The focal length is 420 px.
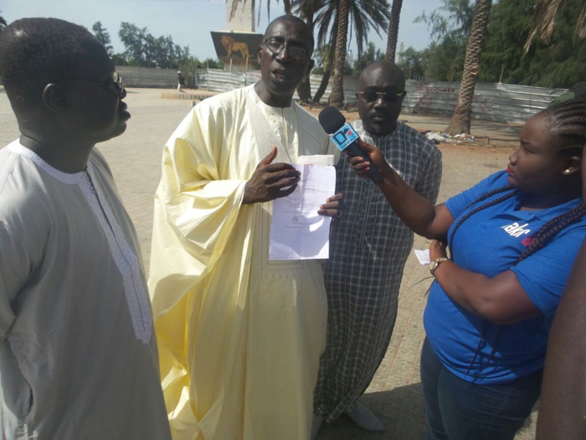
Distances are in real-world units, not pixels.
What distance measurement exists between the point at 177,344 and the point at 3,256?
126 cm

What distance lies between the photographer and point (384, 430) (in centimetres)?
254

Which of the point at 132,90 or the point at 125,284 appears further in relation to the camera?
the point at 132,90

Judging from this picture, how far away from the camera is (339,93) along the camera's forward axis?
20125 mm

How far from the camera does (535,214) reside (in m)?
1.38

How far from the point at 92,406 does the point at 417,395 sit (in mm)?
2224

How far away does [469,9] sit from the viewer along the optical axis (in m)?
31.1

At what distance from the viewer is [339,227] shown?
2244 millimetres

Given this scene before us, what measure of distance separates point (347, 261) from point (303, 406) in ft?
2.50

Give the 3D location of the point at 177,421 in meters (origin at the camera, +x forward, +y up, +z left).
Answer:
(2.07, -1.00, 0.57)

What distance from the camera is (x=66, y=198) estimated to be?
117 cm

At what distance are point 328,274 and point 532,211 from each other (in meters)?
1.12

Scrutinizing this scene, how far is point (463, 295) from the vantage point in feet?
4.58

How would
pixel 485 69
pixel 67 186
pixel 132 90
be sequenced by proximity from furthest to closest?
1. pixel 132 90
2. pixel 485 69
3. pixel 67 186

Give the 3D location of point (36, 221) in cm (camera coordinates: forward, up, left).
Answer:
(106, 0, 65)

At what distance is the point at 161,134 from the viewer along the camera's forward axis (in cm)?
1248

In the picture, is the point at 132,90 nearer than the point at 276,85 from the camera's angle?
No

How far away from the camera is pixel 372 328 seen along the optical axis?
2.33 meters

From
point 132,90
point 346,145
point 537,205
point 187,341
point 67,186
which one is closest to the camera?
point 67,186

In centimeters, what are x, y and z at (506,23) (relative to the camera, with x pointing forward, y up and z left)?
(2502, 1177, -1275)

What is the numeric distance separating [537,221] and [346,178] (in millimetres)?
1017

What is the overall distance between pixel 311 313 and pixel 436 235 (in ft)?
2.29

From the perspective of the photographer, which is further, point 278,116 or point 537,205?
point 278,116
